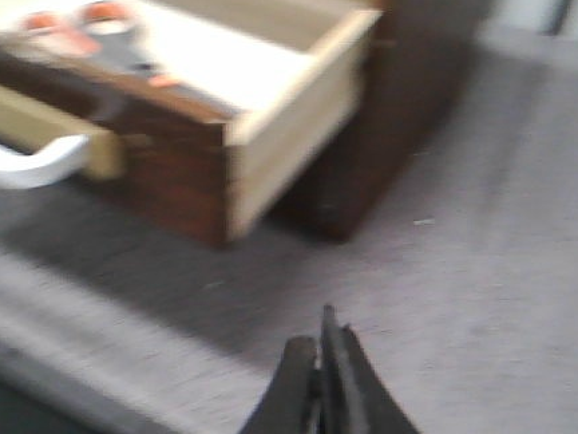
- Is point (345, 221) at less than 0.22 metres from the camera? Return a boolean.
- False
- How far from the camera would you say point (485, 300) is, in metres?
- 0.447 metres
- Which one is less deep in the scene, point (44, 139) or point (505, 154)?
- Point (44, 139)
